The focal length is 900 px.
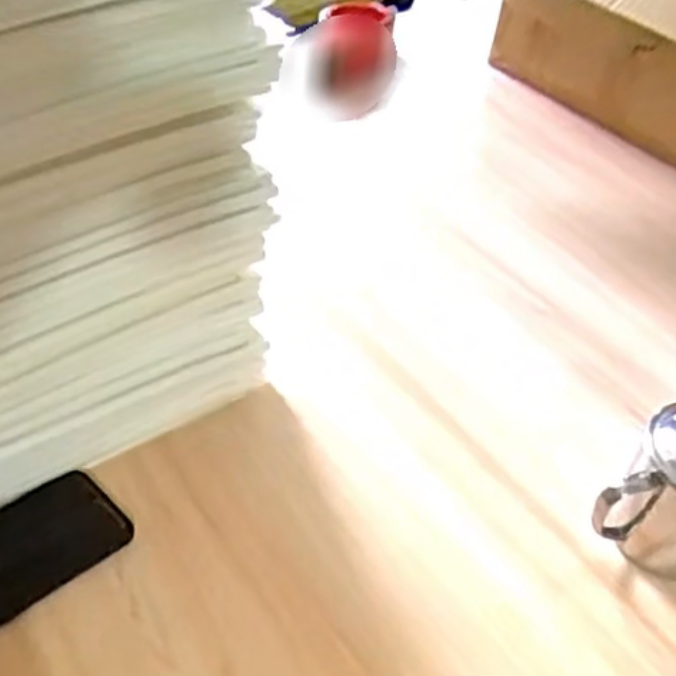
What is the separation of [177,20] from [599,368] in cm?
48.1

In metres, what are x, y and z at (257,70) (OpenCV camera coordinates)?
(-0.048, -0.153, 0.537)

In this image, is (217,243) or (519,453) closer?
(217,243)

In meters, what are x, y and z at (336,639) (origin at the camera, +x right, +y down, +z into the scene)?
(-0.001, 0.193, 0.562)

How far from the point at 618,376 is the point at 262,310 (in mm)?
321

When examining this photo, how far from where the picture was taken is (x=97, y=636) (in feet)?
1.782

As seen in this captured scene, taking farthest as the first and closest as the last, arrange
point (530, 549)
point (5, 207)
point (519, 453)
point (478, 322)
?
point (478, 322)
point (519, 453)
point (530, 549)
point (5, 207)

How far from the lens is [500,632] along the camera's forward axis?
0.585m

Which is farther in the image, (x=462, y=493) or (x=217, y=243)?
(x=462, y=493)

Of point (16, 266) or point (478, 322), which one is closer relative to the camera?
point (16, 266)

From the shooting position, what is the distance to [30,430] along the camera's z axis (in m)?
0.577

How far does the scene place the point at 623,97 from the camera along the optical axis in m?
1.076

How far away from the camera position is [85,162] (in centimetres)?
49.2

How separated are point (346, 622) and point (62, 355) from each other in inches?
9.90

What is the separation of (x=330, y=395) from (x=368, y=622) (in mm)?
195

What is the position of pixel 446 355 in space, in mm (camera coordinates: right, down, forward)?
(89, 16, 767)

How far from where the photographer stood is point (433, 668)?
1.827 feet

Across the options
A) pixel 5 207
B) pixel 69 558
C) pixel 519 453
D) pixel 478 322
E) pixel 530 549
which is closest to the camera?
pixel 5 207

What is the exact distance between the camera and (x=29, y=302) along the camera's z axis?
515 mm

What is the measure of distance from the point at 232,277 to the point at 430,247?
0.292 metres

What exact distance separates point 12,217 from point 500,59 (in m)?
0.830

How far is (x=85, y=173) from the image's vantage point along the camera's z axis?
19.63 inches

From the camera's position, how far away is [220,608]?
567 mm
